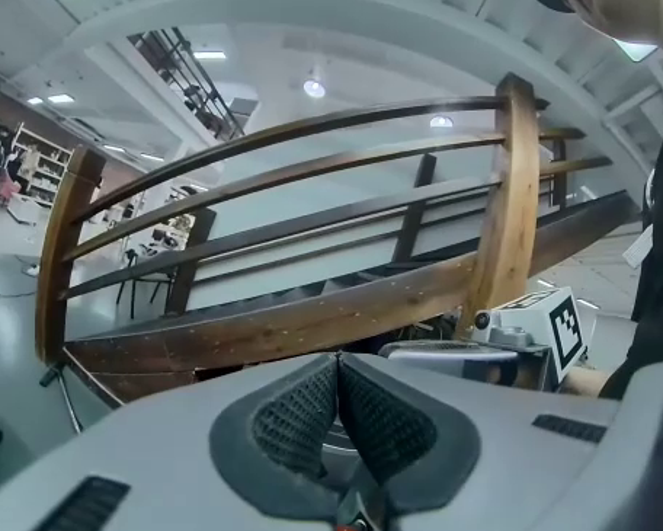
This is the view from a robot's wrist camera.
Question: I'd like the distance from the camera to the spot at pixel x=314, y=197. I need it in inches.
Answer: around 93.7 in

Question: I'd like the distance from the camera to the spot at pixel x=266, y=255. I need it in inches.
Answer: around 89.5 in

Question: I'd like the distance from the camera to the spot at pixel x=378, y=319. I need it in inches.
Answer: around 32.7 in

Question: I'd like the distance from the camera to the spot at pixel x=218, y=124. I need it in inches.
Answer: around 161.3 in

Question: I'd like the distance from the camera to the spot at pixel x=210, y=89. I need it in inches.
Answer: around 136.1 in

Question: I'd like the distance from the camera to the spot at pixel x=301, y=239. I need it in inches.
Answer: around 89.1 in

